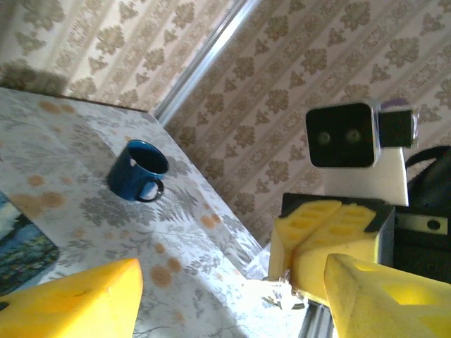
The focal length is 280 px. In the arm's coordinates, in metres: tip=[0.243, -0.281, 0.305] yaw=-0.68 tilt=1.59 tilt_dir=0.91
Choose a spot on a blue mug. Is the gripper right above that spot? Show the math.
Blue mug: pixel (137, 170)
Spot straight below the gripper: below the image
Offset right in the image ≈ -0.047 m
Offset up in the image ≈ 0.356 m
Image right, in the arm's axes = (cos(yaw), sin(yaw)) = (cos(-0.68), sin(-0.68)) = (0.778, -0.629)
Image up, in the arm's axes = (-sin(yaw), cos(yaw)) = (0.629, 0.778)
Move = offset right × image right + offset up × image up = -0.047 × (0.778, -0.629) + 0.356 × (0.629, 0.778) = (0.187, 0.307) m
New position = tip + move = (0.243, -0.281) + (0.187, 0.307) = (0.430, 0.026) m
Distance to move = √(0.187² + 0.307²) = 0.359 m
Lined up (within 0.02 m)? 0.359 ≥ 0.02, so no
